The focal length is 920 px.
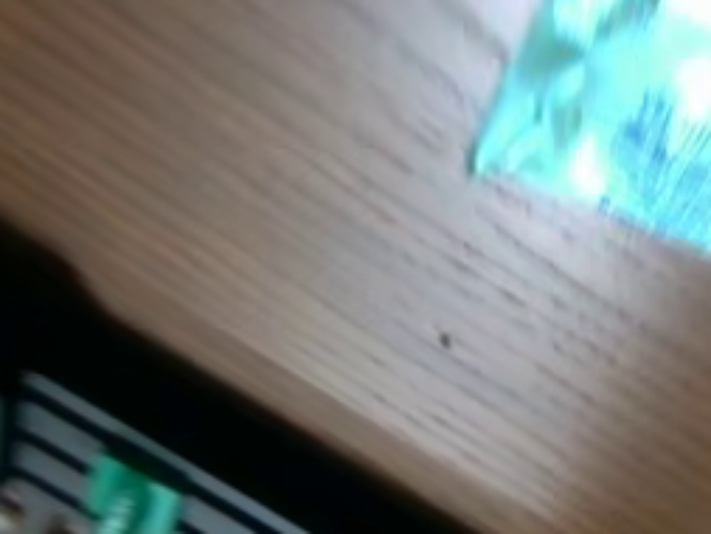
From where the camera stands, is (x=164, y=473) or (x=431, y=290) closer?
(x=431, y=290)

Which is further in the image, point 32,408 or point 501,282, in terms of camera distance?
point 32,408

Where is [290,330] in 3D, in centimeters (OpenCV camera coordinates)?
(-1.3, 1.4, 21.3)

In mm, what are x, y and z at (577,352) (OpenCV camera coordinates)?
(44, 17, 178)

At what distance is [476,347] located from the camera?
19.0 centimetres

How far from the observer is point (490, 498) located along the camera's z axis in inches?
8.55

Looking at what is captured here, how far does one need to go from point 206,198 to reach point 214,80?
29 mm

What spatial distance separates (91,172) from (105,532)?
0.093 metres

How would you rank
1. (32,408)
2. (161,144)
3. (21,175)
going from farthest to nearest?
(32,408), (21,175), (161,144)

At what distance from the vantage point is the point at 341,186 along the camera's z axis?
181 millimetres

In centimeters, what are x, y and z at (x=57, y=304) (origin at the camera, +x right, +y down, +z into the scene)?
(-7.2, 1.0, 24.8)

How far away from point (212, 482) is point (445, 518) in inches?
2.27

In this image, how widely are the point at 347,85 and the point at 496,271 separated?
0.044 meters

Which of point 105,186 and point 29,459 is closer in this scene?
point 105,186

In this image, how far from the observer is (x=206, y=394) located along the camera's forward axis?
0.793ft

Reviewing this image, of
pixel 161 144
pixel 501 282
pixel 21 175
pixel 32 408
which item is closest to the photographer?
pixel 501 282

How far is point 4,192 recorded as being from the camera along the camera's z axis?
23.0 cm

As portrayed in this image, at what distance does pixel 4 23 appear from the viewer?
19.7 cm

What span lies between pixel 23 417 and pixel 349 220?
0.110m

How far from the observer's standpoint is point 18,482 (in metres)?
0.263

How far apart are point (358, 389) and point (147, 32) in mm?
88

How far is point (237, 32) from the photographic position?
0.171 meters

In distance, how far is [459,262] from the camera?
0.586 ft
